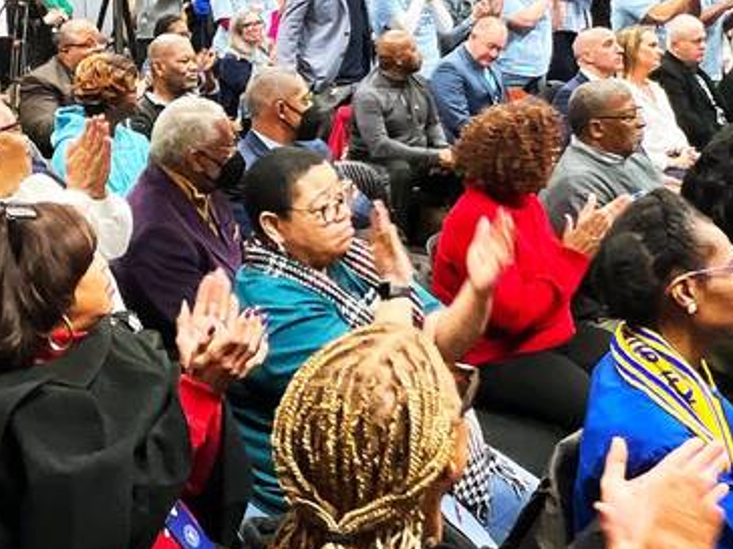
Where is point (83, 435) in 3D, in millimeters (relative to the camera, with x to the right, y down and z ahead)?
(-409, 233, 2013)

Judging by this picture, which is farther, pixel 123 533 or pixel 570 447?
pixel 570 447

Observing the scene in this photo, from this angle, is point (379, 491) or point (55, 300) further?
point (55, 300)

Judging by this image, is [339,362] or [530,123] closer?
[339,362]

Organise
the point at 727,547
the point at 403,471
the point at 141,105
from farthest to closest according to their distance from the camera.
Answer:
1. the point at 141,105
2. the point at 727,547
3. the point at 403,471

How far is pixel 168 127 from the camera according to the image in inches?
140

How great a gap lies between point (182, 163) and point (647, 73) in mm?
2831

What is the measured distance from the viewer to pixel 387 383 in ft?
4.80

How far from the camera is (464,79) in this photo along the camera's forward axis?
20.5 ft

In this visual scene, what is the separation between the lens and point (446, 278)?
3.62 meters

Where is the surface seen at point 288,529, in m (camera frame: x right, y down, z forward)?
(-0.08, 0.28, 1.52)

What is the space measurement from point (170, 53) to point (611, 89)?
1599 millimetres

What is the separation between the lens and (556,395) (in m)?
3.36

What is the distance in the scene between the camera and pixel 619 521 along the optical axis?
1.65 meters

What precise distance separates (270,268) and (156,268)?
64 centimetres

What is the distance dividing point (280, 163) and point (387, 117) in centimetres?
263

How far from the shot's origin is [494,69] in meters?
6.72

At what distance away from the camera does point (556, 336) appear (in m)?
3.51

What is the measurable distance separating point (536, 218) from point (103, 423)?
1.73 m

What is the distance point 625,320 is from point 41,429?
96 centimetres

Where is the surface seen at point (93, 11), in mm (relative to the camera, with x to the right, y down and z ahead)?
(-2441, -2339, 12724)

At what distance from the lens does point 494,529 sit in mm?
2803

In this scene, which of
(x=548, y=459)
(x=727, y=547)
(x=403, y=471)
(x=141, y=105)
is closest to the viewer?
(x=403, y=471)
